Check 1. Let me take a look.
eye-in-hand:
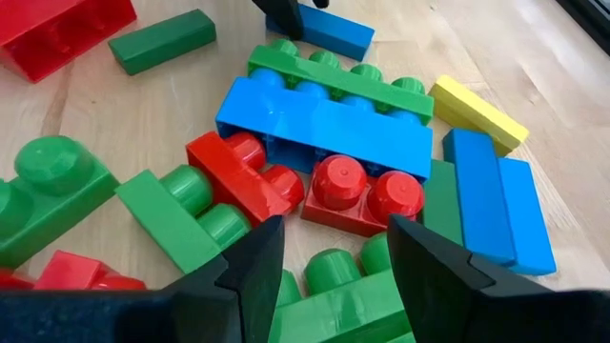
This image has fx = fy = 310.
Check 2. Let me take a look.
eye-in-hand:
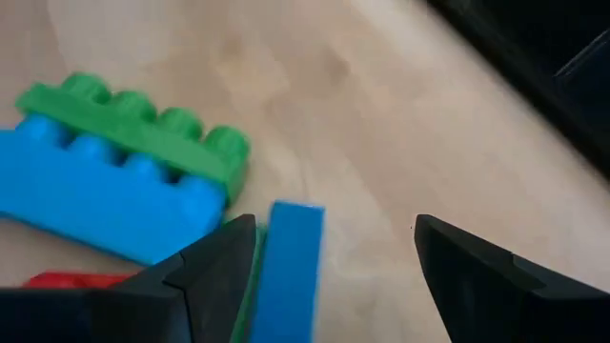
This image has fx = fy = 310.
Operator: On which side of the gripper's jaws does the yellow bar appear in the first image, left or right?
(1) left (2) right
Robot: 2
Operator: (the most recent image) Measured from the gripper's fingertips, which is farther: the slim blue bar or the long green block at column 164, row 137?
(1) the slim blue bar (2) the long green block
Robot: 2
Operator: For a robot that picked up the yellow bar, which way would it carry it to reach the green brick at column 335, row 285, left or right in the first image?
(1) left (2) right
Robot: 1
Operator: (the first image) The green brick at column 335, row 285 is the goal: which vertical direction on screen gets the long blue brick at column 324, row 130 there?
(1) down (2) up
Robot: 1
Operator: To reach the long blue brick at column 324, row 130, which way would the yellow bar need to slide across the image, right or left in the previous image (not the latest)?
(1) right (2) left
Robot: 2
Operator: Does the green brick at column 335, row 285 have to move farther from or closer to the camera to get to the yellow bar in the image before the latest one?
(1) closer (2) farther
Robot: 2
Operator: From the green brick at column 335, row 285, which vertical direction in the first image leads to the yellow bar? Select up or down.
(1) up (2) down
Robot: 1
